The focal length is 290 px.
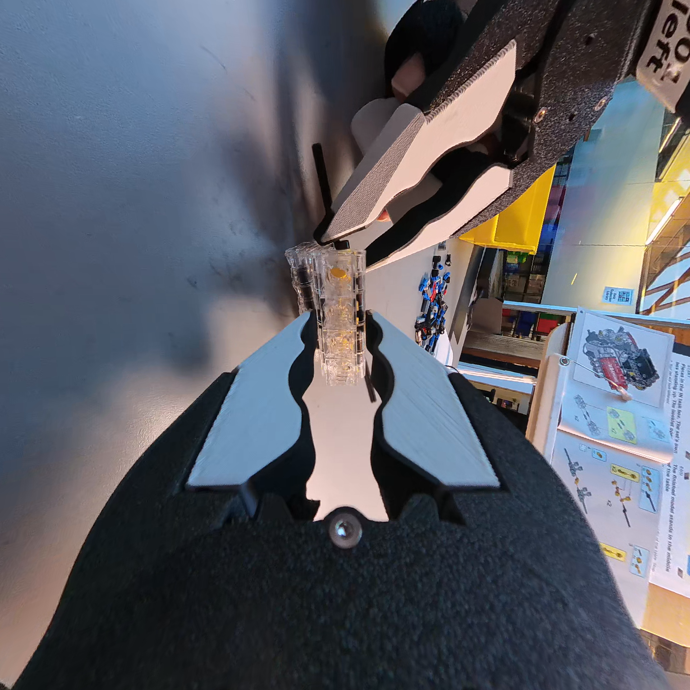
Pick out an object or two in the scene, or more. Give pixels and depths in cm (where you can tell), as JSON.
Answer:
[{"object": "instruction sheet", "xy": [616, 429], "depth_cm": 35.9}, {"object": "clear block", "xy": [339, 317]}]

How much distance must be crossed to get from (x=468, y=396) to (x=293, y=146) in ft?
0.443

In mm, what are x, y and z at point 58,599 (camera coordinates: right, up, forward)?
(-90, -80, 91)

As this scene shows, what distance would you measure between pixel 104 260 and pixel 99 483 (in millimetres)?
71

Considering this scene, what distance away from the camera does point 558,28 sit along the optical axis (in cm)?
10.7

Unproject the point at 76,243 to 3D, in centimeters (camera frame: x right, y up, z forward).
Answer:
(-7.3, 2.8, 7.9)

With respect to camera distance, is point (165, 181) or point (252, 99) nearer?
point (165, 181)

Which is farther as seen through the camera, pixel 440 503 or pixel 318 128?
pixel 318 128

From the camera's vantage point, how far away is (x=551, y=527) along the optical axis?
56mm

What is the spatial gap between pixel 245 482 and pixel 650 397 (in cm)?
52.3

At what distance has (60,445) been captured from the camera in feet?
0.277

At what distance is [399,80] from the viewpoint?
12.5 centimetres

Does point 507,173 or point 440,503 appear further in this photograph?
point 507,173

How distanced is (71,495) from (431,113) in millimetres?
182

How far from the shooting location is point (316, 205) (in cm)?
15.9

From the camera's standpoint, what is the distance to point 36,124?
2.72 inches

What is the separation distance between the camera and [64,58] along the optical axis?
7.1cm

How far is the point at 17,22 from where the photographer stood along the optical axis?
0.210 feet
